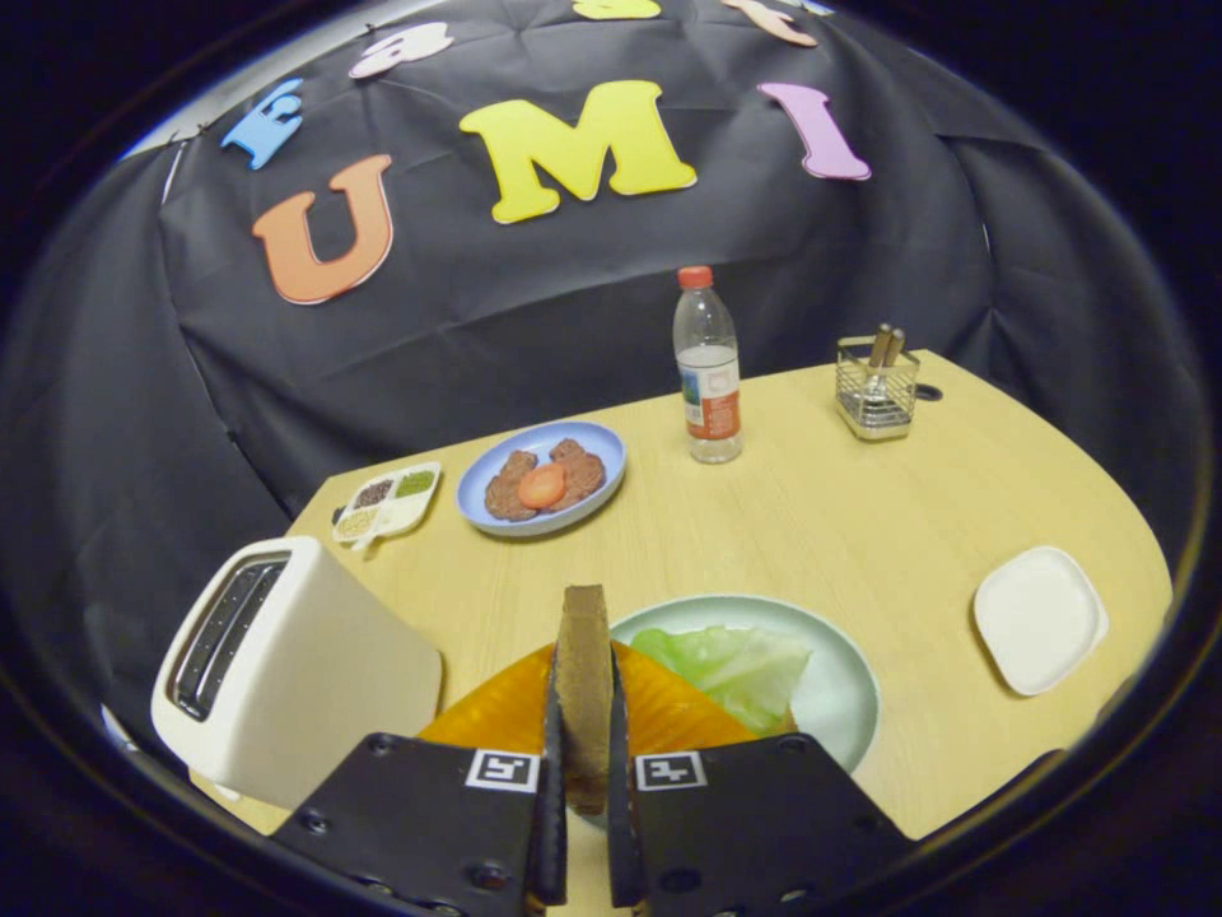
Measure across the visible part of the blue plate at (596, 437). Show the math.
Real size: about 21.3 cm
Opposite edges: (459, 511), (624, 449)
Apparent size = sqrt((624 - 459)^2 + (511 - 449)^2) = 176 px
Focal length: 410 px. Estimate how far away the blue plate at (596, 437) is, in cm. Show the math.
Distance = focal length * real size / apparent size = 410 * 21.3 / 176 = 49.6 cm
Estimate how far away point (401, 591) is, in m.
0.38
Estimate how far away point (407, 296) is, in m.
0.63
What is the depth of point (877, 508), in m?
0.32
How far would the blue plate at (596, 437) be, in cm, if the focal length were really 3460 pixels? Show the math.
Distance = focal length * real size / apparent size = 3460 * 21.3 / 176 = 418.7 cm
